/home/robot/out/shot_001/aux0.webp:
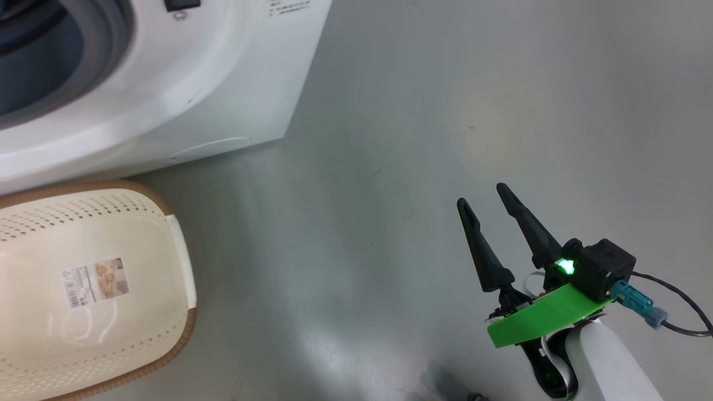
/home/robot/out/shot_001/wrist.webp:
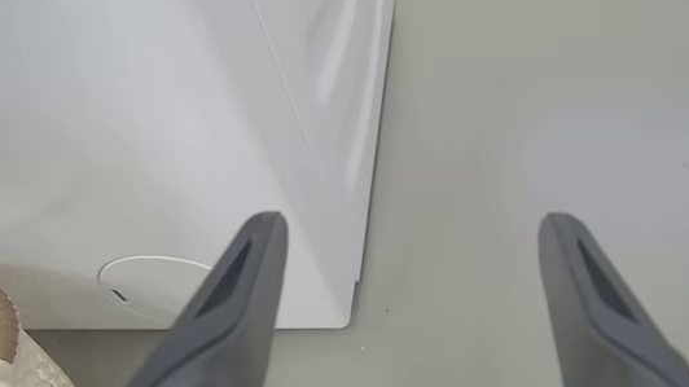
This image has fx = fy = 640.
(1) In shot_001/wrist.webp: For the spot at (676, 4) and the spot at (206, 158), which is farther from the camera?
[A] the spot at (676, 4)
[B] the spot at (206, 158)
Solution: [A]
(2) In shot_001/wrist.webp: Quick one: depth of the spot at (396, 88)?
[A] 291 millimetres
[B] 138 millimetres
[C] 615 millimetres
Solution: [C]
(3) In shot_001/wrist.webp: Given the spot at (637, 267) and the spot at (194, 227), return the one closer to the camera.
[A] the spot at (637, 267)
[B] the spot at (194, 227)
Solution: [B]
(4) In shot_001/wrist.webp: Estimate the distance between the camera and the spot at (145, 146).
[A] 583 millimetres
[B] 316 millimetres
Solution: [B]
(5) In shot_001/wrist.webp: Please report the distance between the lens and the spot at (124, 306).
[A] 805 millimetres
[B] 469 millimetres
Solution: [B]
